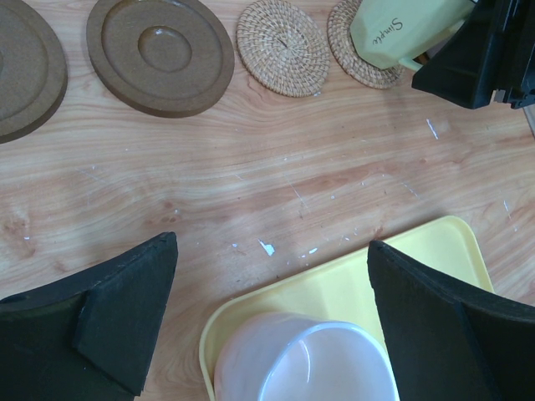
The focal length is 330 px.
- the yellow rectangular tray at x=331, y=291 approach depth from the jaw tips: 4.0 cm
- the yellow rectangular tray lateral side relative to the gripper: right
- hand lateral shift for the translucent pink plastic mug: 0.6 cm to the right
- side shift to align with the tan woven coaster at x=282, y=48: 0.5 cm to the right
